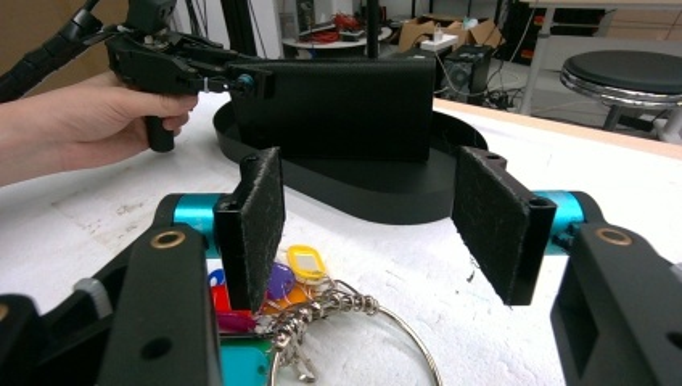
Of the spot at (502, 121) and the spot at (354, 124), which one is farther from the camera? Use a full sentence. Between the spot at (354, 124) and the spot at (502, 121), the object deeper in the scene is the spot at (502, 121).
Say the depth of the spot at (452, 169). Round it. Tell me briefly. The depth of the spot at (452, 169) is 33 cm.
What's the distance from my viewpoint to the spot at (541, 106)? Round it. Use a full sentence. The spot at (541, 106) lies at roughly 190 cm from the camera.
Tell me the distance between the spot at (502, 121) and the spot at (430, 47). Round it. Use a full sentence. distance from the spot at (502, 121) to the spot at (430, 47) is roughly 142 cm
